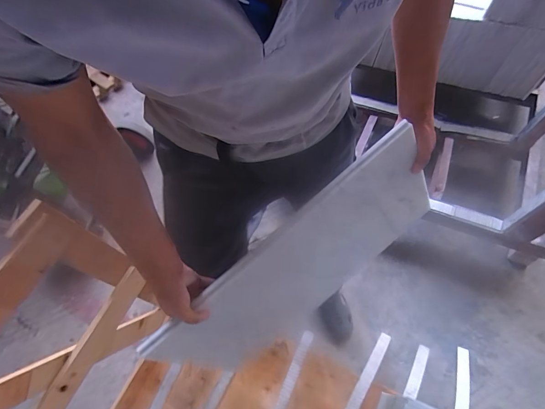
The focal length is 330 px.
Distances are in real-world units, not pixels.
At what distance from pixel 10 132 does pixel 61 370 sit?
0.906 metres

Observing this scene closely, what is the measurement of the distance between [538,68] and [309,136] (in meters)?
1.371

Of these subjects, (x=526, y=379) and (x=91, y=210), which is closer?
(x=91, y=210)

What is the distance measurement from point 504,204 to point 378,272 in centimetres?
60.5

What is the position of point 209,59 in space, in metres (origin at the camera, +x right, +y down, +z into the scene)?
(-0.052, -0.123, 0.291)

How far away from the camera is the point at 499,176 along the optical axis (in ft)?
4.478

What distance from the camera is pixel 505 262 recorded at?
4.007 ft

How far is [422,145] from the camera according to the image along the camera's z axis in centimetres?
59.5

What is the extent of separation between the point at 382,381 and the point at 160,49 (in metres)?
1.176

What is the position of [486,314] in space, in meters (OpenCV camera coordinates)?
(0.787, 0.402, 1.144)

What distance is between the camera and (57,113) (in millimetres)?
397

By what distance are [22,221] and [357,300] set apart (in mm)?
1037

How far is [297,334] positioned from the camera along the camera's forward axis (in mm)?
1103

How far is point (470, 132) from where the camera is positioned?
130.3 centimetres

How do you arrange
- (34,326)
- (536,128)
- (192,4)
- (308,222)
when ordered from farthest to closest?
(34,326), (536,128), (308,222), (192,4)

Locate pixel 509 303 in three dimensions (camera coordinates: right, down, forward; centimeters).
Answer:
(88.0, 36.6, 114.9)

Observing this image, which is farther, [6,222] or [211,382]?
[6,222]

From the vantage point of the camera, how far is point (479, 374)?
105.4 centimetres

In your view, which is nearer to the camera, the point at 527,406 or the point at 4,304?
the point at 4,304

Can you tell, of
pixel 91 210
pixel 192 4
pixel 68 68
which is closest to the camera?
pixel 192 4

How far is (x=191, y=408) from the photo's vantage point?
1.062 metres

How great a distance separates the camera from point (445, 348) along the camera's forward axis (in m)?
1.116

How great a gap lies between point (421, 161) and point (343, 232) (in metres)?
0.207
